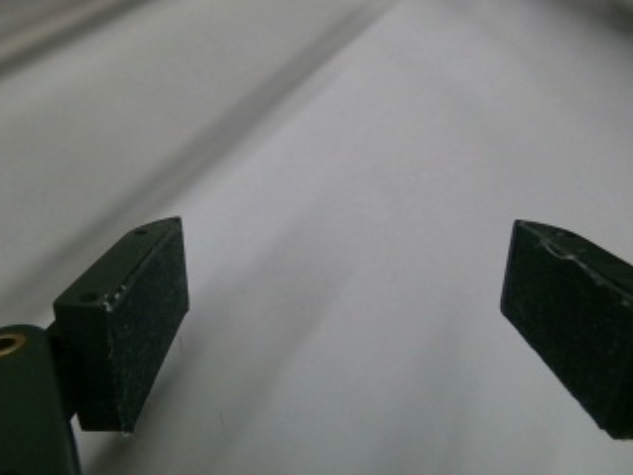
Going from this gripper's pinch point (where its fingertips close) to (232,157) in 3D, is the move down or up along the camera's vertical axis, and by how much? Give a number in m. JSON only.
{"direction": "up", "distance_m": 0.031}

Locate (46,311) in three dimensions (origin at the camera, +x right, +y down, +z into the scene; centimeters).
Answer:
(-7.3, 2.0, 11.3)

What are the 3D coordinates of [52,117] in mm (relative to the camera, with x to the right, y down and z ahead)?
(-88, -40, 139)

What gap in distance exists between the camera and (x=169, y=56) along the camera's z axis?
16.8cm

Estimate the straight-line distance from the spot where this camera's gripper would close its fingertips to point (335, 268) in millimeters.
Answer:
40

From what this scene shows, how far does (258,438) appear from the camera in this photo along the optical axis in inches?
4.63

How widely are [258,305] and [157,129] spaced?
73 mm

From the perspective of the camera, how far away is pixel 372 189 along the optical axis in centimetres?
17.4

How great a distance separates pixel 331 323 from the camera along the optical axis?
0.462ft

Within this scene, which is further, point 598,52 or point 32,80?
point 598,52

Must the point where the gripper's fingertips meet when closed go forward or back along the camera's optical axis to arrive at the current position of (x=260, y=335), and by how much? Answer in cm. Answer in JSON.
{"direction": "forward", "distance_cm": 1.9}

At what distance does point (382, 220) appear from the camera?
6.62 inches

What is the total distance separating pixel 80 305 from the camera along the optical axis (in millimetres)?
62

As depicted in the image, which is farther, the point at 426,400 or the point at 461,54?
the point at 461,54

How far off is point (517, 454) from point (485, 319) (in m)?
0.046

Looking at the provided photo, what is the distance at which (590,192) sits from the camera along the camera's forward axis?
229 mm

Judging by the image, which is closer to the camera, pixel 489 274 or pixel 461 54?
pixel 489 274

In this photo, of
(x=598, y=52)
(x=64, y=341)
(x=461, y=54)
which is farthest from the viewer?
(x=598, y=52)

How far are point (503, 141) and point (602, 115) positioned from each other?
0.332ft

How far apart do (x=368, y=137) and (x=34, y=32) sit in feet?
0.436

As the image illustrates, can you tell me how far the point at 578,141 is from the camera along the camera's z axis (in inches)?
9.74

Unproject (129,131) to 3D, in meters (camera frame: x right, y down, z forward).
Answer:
(-0.065, -0.037, 0.147)

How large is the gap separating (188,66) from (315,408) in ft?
0.445

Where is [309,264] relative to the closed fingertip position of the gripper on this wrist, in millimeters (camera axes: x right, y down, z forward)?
(-9, 7, 36)

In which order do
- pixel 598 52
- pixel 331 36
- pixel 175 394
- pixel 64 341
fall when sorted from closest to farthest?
pixel 64 341 < pixel 175 394 < pixel 331 36 < pixel 598 52

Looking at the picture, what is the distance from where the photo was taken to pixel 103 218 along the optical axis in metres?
0.130

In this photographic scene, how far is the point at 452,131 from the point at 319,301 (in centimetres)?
11.7
